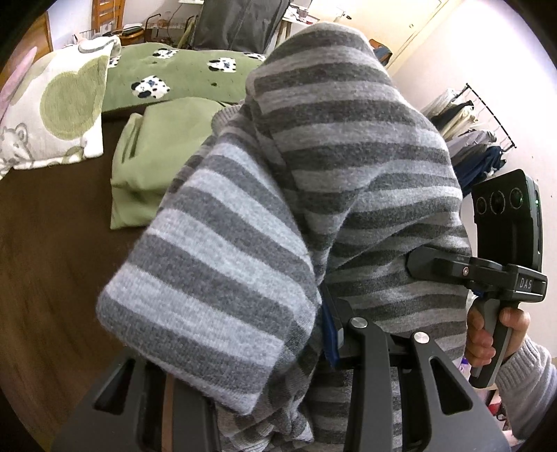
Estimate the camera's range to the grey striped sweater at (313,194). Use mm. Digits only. 78
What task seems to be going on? Handling or folding clothes
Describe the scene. A large grey striped garment is held up close to the camera, with black gripper parts below it and another black handheld device gripped by a hand on the right. Behind it are a dark brown surface, a plain green cloth, a green cow-print fabric and a white cushion-like item with a green circle. Clothes hang on a rack against the white wall at the right.
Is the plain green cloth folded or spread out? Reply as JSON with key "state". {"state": "folded"}
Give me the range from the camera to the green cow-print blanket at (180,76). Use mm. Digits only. 448
